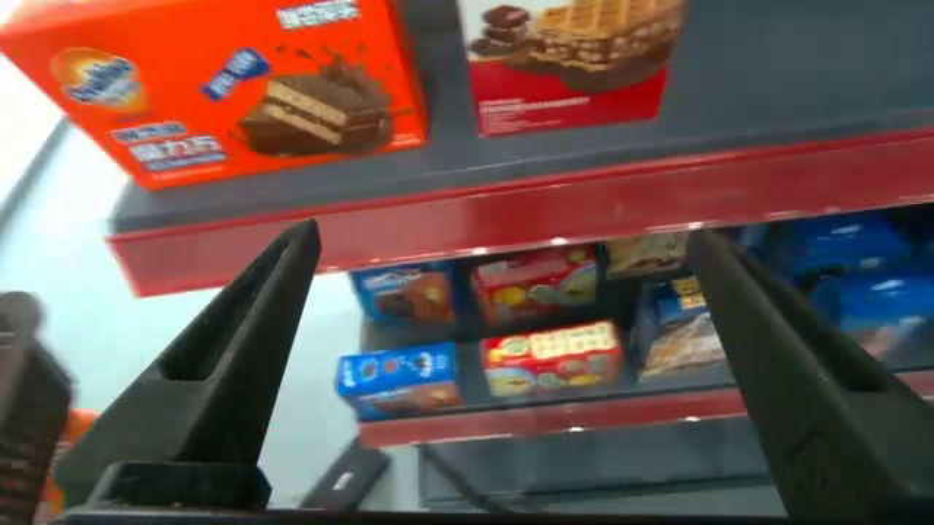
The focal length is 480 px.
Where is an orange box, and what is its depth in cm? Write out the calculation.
Pixel: (250, 88)
Edges: (47, 94), (421, 94)
Apparent size = 421 − 47 = 374 px
Physical size ≈ 17.3 cm
Distance from the camera = focal length × physical size / apparent size = 480 × 17.3 / 374 = 22.2 cm
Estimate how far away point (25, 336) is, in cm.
30.3
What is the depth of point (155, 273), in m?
0.272
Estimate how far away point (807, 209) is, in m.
0.248
